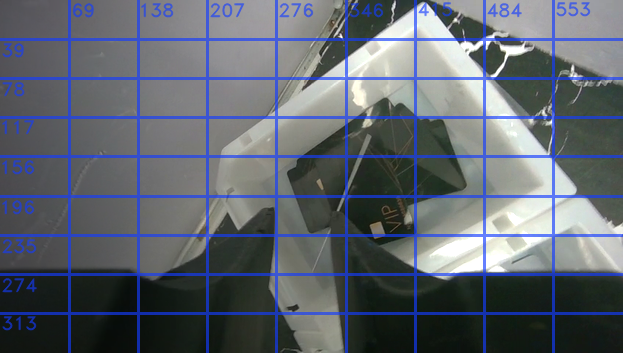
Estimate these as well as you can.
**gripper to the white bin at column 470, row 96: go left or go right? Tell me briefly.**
Confirmed: right.

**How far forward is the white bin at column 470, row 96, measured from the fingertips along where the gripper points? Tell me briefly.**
6.1 cm in the pointing direction.

